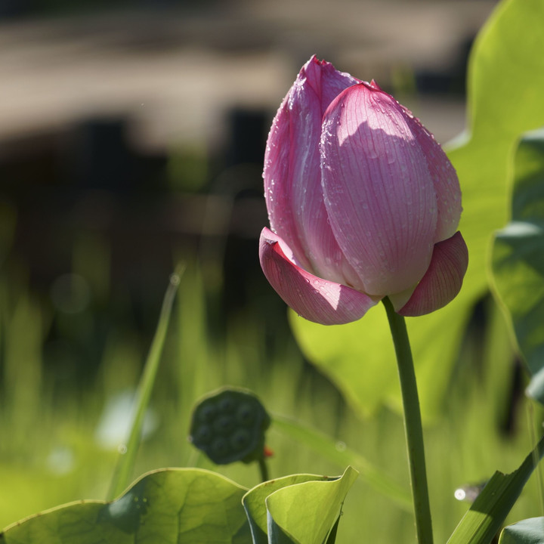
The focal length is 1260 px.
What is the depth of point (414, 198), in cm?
60.9
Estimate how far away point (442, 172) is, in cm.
62.4
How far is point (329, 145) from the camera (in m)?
0.614
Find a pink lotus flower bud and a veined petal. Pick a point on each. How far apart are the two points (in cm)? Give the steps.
Pink lotus flower bud: at (357, 204), depth ≈ 60.9 cm
Veined petal: at (304, 171), depth ≈ 63.7 cm
Gap across the image ≈ 3.1 cm
Depth gap = 63.7 - 60.9 = 2.8 cm
Total distance = √(gap across the image² + depth gap²) = √(3.1² + 2.8²) = 4.2 cm
